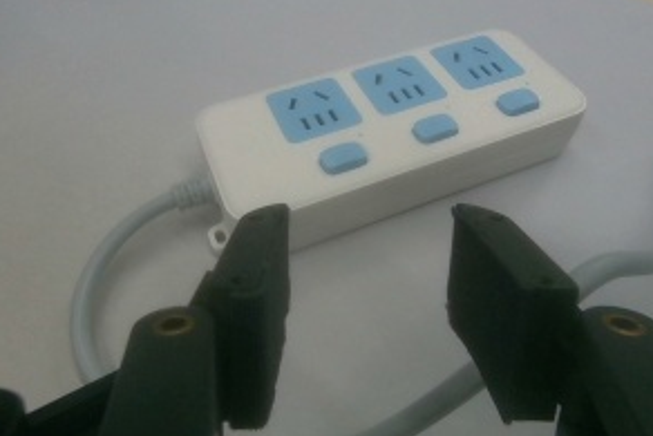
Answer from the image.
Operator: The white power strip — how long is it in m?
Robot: 0.165
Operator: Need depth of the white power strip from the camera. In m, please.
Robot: 0.198
